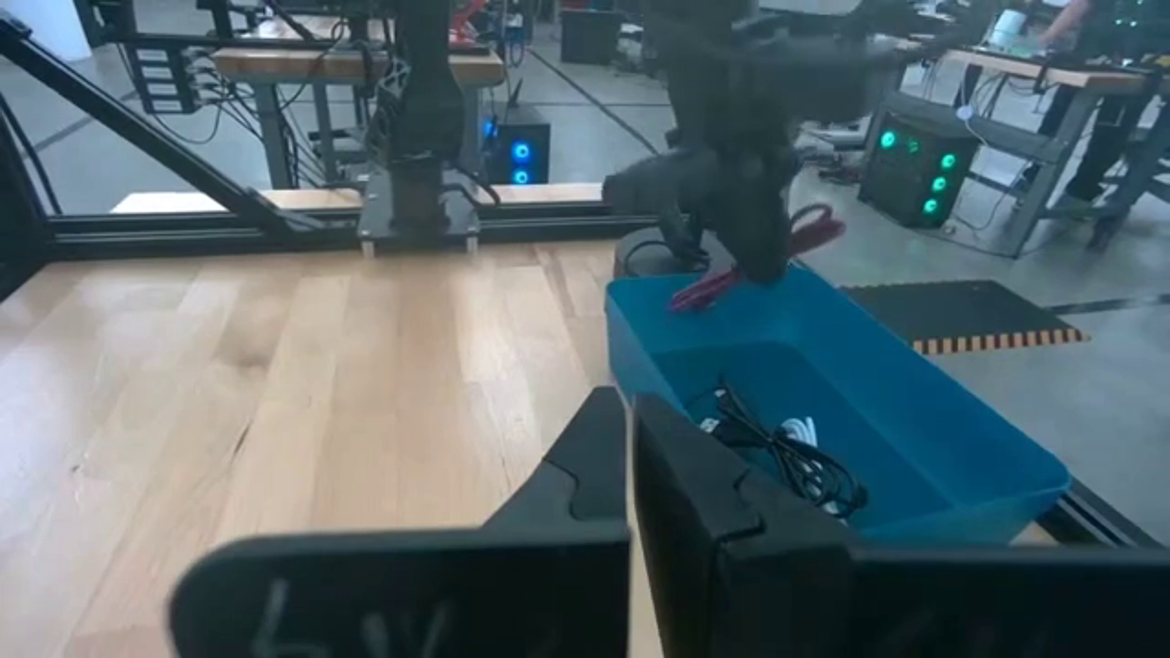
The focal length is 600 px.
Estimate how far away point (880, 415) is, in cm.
43.1
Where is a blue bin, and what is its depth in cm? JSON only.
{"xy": [964, 481], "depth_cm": 36.6}
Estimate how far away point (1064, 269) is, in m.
2.910
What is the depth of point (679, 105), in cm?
32.5
